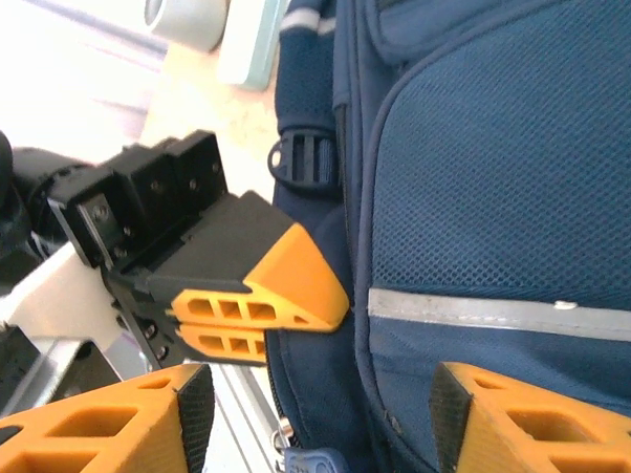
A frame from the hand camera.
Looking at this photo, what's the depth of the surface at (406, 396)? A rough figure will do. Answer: The surface at (406, 396) appears at a camera distance of 5 inches.
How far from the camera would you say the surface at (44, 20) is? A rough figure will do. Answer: The distance between the lens and the surface at (44, 20) is 22 inches.
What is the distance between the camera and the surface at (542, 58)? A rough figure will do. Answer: The range from the camera to the surface at (542, 58) is 5 inches.
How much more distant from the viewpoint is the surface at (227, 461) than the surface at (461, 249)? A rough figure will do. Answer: The depth of the surface at (227, 461) exceeds that of the surface at (461, 249) by 11 inches.
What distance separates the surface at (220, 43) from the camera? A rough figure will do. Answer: The distance from the camera to the surface at (220, 43) comes out to 19 inches.
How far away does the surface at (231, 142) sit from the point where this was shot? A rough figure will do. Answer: Relative to the camera, the surface at (231, 142) sits at a depth of 17 inches.
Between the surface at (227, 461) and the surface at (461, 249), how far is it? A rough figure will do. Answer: The direct distance between the surface at (461, 249) and the surface at (227, 461) works out to 15 inches.
